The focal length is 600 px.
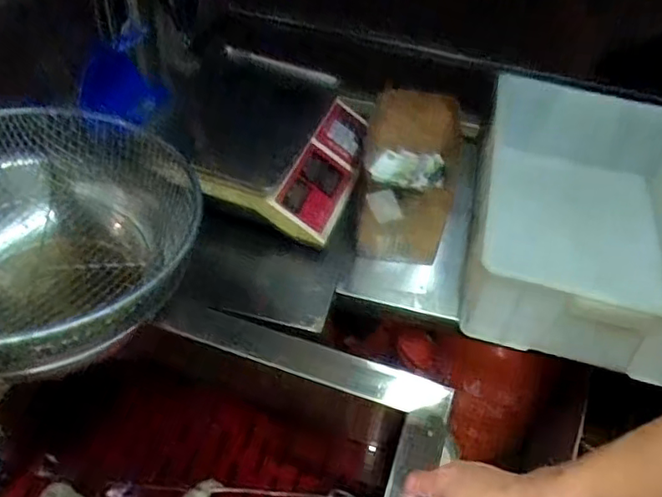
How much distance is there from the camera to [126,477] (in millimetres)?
793

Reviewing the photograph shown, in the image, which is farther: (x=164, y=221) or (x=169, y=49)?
(x=169, y=49)

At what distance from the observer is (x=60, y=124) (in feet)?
2.62

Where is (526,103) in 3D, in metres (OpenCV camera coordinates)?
(0.336, -0.249, 1.025)

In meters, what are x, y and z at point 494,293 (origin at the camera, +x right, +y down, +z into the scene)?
(0.217, 0.059, 0.788)

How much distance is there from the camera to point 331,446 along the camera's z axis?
80.1 centimetres

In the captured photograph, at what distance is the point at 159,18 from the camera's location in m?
1.21

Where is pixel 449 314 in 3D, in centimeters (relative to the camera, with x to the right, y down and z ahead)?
(17.1, 9.5, 86.2)

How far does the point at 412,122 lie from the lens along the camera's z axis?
977 mm

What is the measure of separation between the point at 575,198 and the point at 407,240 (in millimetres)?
388

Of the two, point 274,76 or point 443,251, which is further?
point 274,76

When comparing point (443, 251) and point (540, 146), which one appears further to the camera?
point (540, 146)

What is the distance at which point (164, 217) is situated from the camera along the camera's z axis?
770 mm

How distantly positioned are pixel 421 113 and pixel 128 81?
56.2 cm

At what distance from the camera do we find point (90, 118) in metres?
0.80

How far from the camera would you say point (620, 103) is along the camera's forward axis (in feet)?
3.27

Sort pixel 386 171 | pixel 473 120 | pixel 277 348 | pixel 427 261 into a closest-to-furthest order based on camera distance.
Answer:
pixel 277 348
pixel 427 261
pixel 386 171
pixel 473 120

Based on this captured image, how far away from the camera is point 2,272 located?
0.74m

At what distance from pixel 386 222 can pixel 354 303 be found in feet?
0.43

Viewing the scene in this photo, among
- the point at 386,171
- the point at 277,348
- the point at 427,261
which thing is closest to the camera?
the point at 277,348

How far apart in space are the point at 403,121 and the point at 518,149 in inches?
9.24

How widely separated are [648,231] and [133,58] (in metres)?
1.00

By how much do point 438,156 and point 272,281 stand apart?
13.96 inches
